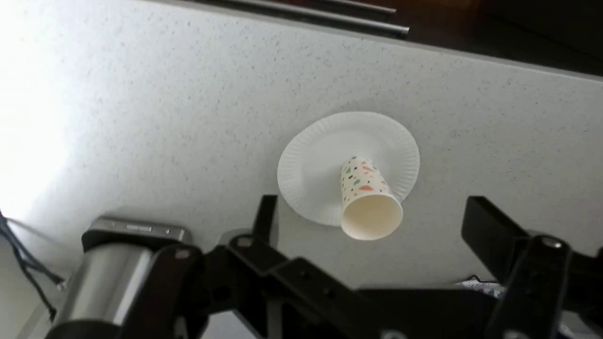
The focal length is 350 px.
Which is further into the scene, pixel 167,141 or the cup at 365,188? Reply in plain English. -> In terms of distance to the camera, between pixel 167,141 and the cup at 365,188 the larger belongs to pixel 167,141.
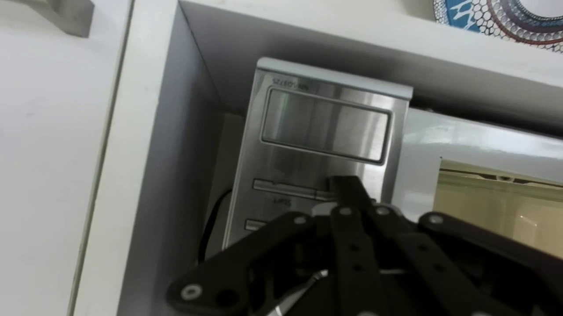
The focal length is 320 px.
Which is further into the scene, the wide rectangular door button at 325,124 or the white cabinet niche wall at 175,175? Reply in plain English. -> In terms of distance to the camera, between the wide rectangular door button at 325,124 and the white cabinet niche wall at 175,175 the larger belongs to the white cabinet niche wall.
